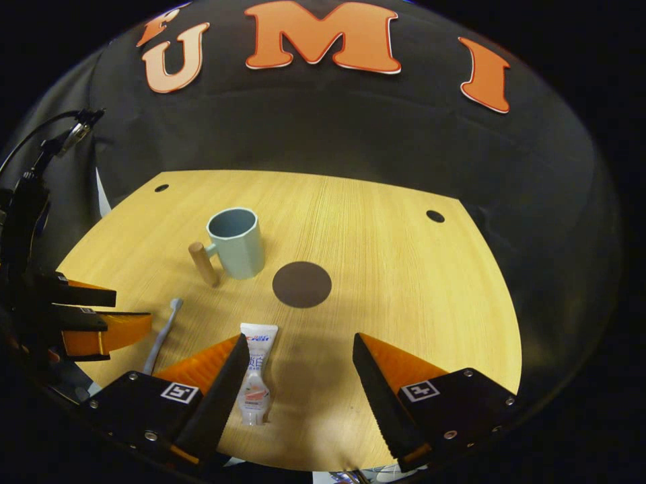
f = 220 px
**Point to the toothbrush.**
161,335

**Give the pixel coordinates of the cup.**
235,242

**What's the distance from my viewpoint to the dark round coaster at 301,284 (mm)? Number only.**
307

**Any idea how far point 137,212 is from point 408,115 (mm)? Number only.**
732

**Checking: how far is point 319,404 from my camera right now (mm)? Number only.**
179

